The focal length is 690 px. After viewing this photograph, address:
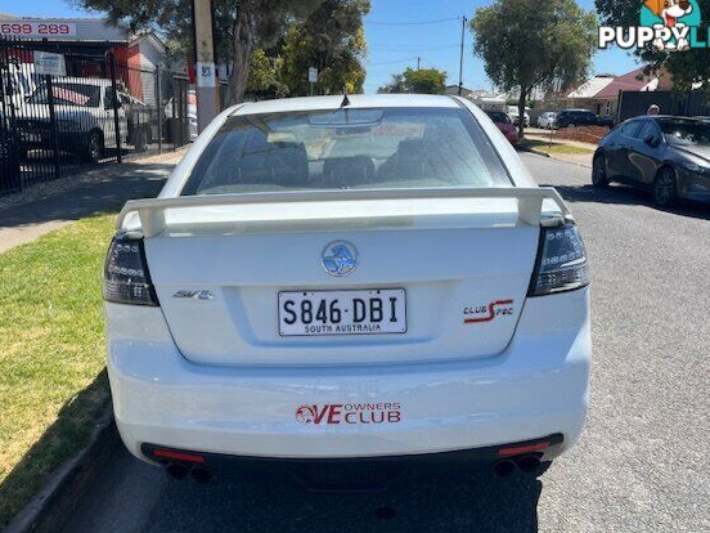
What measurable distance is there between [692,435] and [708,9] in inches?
503

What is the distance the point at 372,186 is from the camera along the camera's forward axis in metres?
2.98

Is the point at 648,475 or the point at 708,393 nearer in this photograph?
the point at 648,475

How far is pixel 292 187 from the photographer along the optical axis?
300cm

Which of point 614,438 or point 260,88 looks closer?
point 614,438

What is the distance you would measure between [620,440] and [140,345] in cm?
252

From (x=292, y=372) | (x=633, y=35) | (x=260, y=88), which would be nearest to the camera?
(x=292, y=372)

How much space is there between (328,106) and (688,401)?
2.70 meters

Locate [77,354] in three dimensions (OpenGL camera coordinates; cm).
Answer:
(-173, -55, -426)

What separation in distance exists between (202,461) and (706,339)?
4.15 meters

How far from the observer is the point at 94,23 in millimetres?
35855

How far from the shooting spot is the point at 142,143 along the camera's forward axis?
19343 millimetres

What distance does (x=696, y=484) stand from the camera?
316 cm

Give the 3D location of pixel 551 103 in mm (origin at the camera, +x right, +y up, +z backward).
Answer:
(22392, 18571, -79251)

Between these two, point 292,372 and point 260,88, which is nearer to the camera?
point 292,372

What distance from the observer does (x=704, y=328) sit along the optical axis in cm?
537

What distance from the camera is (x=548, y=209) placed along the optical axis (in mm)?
2564

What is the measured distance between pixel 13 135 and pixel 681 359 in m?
10.2

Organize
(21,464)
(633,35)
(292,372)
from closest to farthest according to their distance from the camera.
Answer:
(292,372) → (21,464) → (633,35)

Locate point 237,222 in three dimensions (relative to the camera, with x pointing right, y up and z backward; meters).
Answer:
(-0.41, 0.15, -2.37)

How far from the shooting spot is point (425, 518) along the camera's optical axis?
9.61 ft

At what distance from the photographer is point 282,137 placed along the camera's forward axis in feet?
10.9

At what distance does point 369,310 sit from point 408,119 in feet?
4.62
